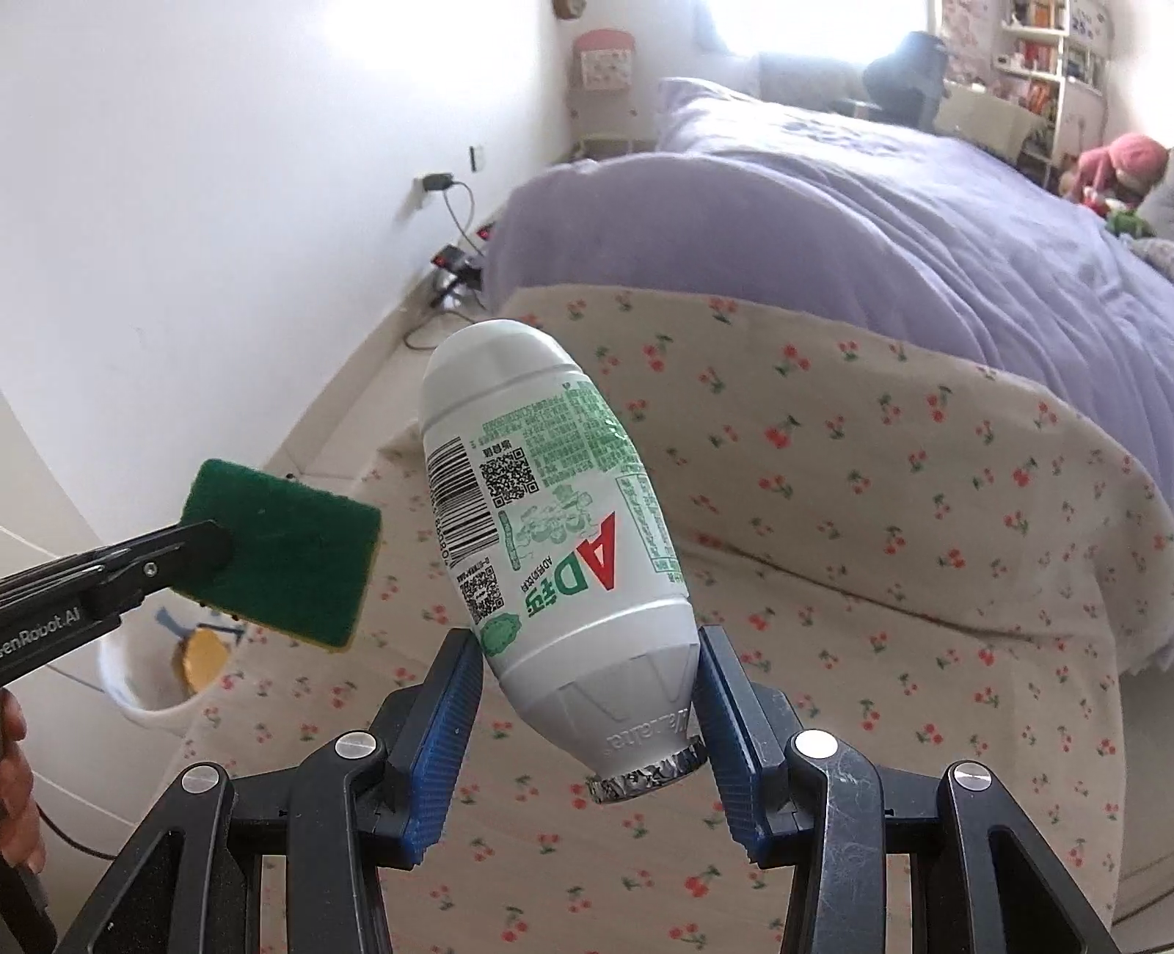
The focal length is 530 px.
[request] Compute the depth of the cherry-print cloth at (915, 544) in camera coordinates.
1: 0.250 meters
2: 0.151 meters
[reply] 1
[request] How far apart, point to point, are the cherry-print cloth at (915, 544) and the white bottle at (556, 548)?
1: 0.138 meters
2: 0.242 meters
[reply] 2
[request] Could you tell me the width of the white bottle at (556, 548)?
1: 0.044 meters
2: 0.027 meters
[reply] 1
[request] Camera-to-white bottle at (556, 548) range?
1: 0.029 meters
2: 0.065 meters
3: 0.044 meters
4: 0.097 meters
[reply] 4
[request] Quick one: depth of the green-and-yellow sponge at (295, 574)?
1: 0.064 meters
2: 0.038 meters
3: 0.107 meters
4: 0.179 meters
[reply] 4
